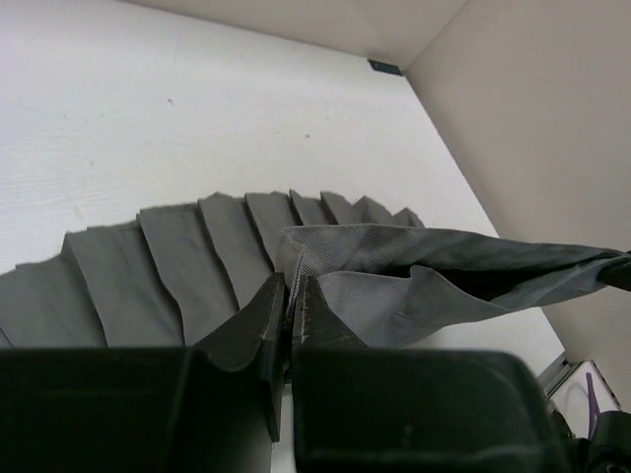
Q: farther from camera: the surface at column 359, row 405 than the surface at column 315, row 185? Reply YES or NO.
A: NO
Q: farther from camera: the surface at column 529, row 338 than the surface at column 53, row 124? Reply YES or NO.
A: YES
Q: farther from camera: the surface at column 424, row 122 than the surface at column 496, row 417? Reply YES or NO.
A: YES
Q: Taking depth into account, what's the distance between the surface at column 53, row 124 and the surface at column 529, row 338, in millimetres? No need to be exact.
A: 779 millimetres
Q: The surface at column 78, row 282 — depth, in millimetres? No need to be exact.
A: 326 millimetres
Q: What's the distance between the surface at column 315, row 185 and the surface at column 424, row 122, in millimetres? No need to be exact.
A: 419 millimetres
